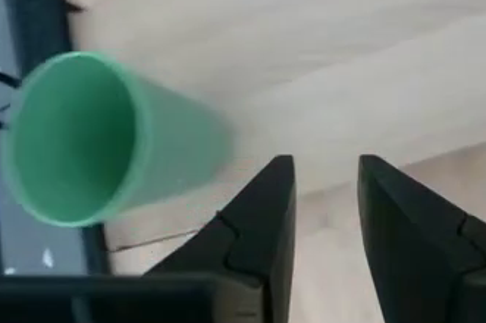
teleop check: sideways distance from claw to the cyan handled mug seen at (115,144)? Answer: 4.6in to the left
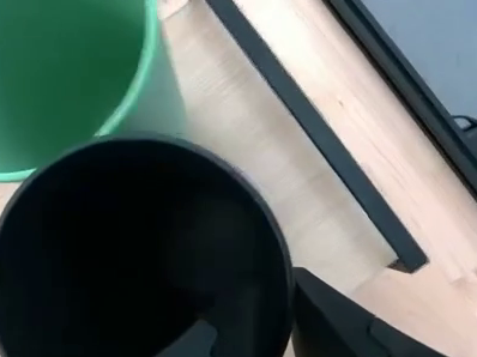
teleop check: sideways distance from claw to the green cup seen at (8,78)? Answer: 4.0in to the left
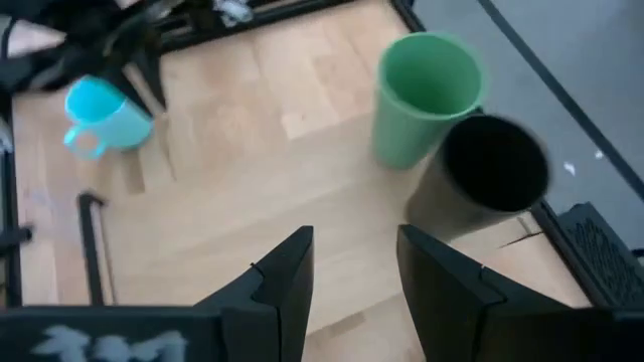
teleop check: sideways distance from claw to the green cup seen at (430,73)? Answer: 3.4in to the right
